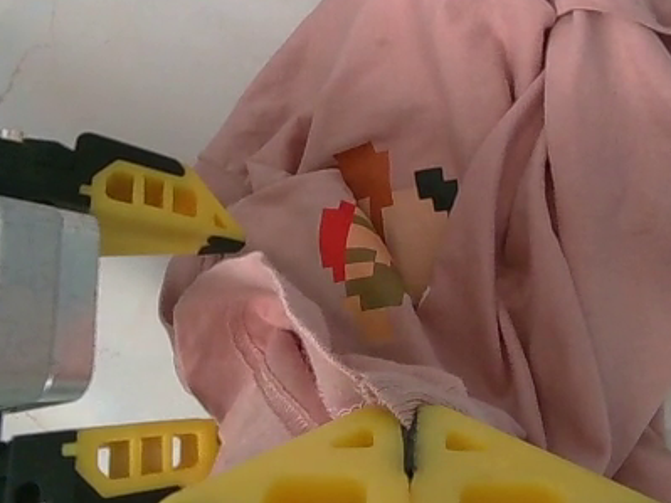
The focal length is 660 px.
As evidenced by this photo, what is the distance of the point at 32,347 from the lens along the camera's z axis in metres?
0.142

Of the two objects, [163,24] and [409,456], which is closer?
[409,456]

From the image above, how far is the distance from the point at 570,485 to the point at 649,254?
0.683 feet

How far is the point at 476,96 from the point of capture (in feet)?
0.935

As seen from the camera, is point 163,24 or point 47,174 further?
point 163,24

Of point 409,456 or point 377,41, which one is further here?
point 377,41

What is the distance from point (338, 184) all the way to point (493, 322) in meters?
0.098

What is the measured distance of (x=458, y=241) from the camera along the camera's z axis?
28.1 centimetres

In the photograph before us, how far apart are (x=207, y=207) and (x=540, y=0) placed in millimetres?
162

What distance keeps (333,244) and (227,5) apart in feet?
0.725

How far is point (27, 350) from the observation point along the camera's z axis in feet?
0.463

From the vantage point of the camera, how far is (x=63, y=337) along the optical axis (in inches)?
5.81

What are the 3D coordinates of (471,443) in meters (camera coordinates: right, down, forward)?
(0.017, 0.023, 0.080)

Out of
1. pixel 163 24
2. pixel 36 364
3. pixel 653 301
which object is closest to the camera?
pixel 36 364

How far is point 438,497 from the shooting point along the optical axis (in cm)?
6.8

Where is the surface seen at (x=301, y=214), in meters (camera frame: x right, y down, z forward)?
(-0.015, -0.017, 0.305)

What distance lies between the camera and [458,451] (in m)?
0.077

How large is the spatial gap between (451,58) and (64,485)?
21.7 cm

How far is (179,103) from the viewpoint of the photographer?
0.422 m

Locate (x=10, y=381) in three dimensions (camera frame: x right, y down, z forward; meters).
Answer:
(-0.063, 0.025, 0.139)

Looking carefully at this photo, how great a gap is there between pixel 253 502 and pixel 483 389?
216 millimetres

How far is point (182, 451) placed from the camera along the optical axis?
0.222 metres

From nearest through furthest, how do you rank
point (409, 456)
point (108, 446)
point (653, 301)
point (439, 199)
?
1. point (409, 456)
2. point (108, 446)
3. point (653, 301)
4. point (439, 199)
